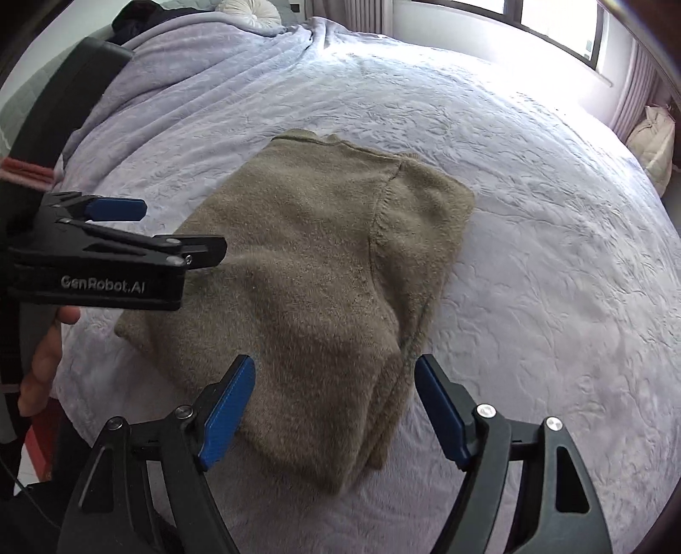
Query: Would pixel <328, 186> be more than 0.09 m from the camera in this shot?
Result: Yep
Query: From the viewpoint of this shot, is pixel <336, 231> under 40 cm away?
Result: Yep
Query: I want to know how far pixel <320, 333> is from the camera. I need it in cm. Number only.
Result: 13.0
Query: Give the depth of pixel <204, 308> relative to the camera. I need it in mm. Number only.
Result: 140
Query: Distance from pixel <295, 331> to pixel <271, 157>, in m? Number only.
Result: 0.188
